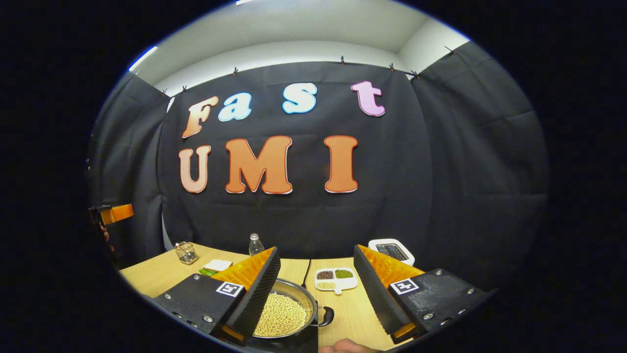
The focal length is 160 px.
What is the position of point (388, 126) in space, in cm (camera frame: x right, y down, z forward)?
(38.4, -31.5, 70.4)

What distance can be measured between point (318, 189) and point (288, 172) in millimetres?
162

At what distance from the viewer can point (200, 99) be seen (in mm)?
676

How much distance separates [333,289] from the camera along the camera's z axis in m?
0.417

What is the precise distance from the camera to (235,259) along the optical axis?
599 millimetres

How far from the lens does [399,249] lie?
43.1 cm

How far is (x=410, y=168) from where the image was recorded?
70.9 cm

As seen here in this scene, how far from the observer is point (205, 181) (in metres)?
0.703

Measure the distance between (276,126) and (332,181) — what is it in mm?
394

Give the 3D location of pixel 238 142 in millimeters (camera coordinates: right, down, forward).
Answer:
(-376, -213, 692)

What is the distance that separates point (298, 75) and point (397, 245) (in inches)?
40.93

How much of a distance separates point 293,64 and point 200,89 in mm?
673

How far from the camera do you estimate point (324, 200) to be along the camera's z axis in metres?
0.718

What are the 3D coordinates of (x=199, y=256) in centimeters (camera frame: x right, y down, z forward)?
(-58.5, 43.8, 53.4)

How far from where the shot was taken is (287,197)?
0.716 meters

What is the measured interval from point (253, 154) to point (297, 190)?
28.6cm

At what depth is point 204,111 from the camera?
67.7 centimetres

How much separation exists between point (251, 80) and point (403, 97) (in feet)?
3.007
